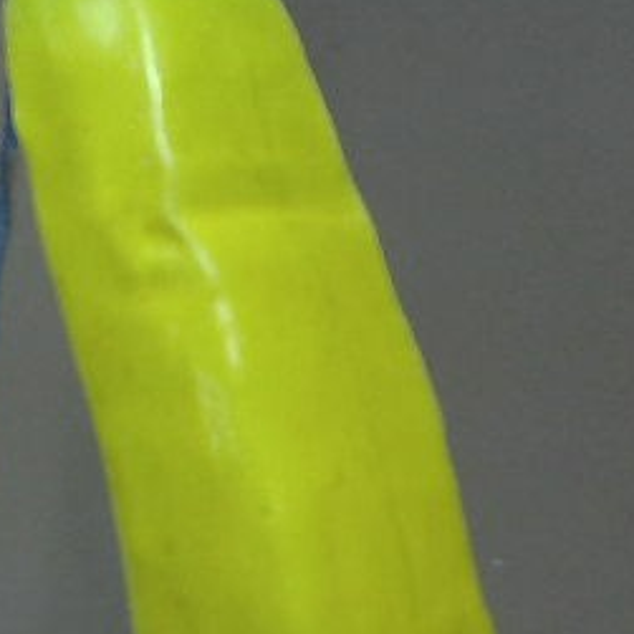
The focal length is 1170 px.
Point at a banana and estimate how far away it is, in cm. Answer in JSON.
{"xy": [306, 602], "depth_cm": 11.9}
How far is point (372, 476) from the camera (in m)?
0.125
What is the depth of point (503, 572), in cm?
32.0
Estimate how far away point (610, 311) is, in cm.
31.5
